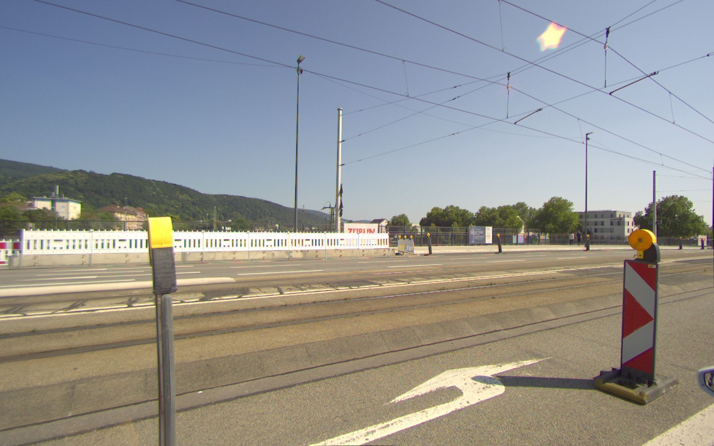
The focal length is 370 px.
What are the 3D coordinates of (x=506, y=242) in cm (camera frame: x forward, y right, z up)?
(3911, 1567, -174)

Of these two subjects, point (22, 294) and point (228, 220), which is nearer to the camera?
point (22, 294)

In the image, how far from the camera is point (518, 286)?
26.4 feet

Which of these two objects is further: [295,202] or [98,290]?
[295,202]

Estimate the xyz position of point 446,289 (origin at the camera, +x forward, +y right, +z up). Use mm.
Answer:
(7658, 1806, -1278)

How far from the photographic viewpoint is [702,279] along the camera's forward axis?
10.1 m

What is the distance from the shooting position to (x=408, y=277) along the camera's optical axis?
9303 millimetres

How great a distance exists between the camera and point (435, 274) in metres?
9.99

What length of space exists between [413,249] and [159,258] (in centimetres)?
1751

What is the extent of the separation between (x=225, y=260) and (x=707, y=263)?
2001 centimetres

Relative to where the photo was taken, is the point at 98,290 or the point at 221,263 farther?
the point at 221,263

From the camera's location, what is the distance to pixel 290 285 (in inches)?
310

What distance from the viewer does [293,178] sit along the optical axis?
2396 centimetres

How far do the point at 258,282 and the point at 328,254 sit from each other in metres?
12.5

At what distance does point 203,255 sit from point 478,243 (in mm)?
26749

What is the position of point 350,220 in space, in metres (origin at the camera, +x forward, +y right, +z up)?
(30.94, -0.76, 0.44)

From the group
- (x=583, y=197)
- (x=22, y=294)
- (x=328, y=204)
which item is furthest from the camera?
(x=328, y=204)

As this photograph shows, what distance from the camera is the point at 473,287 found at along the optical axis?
793 centimetres

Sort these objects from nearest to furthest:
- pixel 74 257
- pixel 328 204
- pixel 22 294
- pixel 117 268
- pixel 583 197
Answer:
pixel 22 294 → pixel 117 268 → pixel 74 257 → pixel 583 197 → pixel 328 204

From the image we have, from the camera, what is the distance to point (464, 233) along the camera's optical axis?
37.9m

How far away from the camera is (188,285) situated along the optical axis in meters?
7.91

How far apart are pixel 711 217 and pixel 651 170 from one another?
22.2 meters

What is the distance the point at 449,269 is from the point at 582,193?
37348 mm
